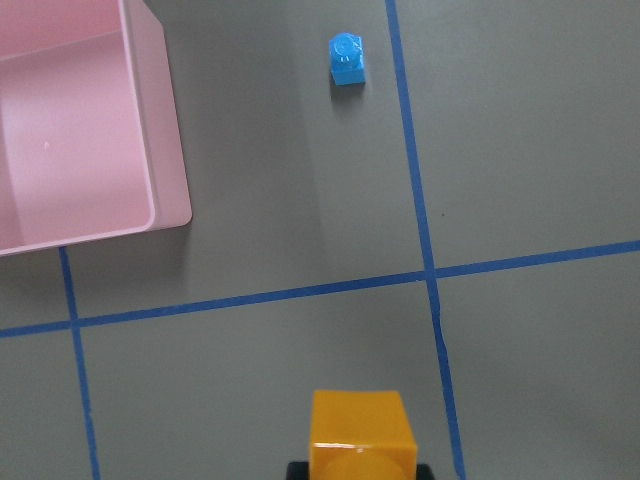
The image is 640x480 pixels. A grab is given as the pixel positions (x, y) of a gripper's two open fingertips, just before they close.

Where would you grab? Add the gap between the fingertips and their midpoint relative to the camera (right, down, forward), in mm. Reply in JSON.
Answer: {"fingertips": [[321, 62], [374, 58]], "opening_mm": 50, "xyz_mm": [26, -172, 446]}

